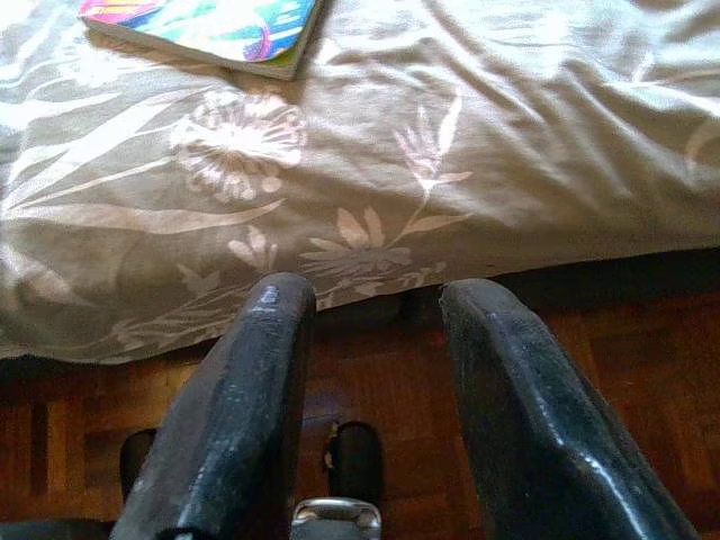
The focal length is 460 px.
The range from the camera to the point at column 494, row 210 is 30 cm.
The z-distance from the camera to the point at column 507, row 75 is 28 cm.
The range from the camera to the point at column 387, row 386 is 72 cm.
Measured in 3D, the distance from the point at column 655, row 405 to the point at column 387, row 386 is 44 cm.
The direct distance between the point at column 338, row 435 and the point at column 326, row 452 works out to 3 cm.
